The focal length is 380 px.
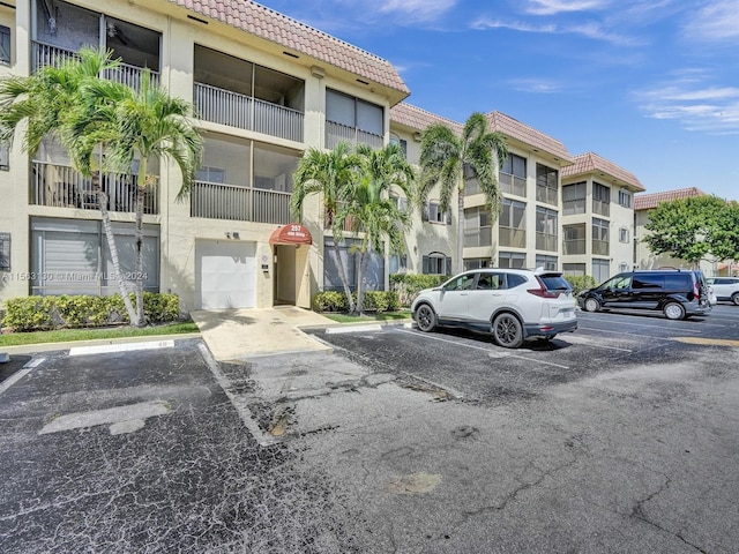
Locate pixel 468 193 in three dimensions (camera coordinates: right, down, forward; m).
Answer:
(5.99, -5.08, 22.81)

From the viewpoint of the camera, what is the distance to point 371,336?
35.1ft

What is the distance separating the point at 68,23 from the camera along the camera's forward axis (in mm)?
11109

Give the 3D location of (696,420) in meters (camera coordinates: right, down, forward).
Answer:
(4.15, 1.82, 4.77)

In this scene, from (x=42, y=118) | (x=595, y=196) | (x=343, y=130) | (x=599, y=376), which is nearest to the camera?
(x=599, y=376)

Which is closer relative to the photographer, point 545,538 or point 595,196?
point 545,538

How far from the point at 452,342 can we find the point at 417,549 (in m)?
7.52

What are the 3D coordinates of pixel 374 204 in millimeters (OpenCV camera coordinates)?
(172, -2388, 12445)

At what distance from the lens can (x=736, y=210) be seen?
30.0 meters

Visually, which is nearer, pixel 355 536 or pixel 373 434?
pixel 355 536

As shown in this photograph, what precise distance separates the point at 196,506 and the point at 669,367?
342 inches

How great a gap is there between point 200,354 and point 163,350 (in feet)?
3.53

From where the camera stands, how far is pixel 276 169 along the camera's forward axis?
1634 centimetres

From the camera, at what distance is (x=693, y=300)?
14742mm

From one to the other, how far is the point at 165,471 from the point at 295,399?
2.14m

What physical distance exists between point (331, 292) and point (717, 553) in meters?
12.5

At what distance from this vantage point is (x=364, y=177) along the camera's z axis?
12656mm

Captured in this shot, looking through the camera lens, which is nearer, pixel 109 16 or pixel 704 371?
pixel 704 371

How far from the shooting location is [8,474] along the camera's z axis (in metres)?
3.34

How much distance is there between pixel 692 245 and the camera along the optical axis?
97.6 feet

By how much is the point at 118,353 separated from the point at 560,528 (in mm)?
8620

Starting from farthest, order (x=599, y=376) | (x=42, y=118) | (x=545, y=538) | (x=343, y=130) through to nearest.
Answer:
(x=343, y=130), (x=42, y=118), (x=599, y=376), (x=545, y=538)

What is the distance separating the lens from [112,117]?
841 cm
